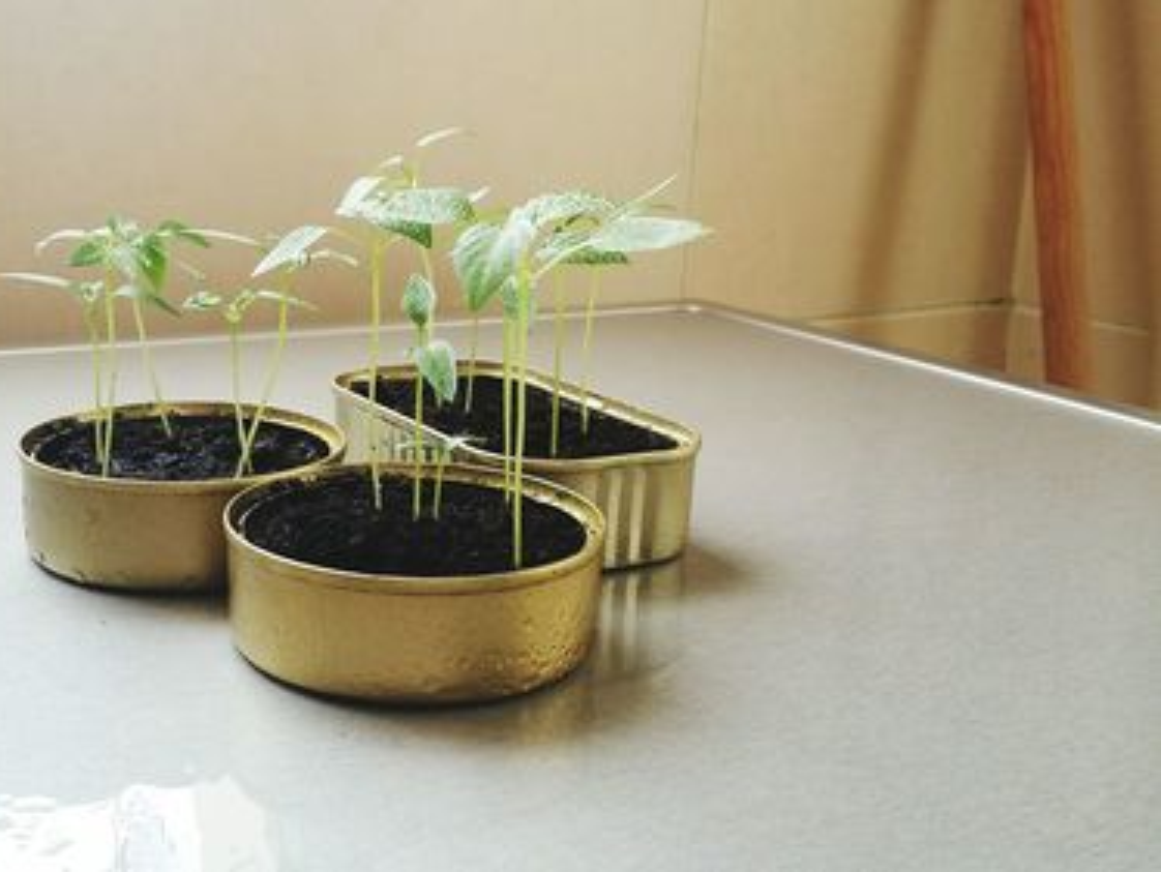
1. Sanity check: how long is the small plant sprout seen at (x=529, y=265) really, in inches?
3.5 inches.
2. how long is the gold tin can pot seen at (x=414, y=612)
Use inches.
3.3 inches.
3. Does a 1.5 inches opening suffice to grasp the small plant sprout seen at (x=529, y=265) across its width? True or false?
False.
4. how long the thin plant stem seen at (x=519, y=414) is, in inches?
2.9 inches.
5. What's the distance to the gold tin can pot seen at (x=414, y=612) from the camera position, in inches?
20.6 inches.
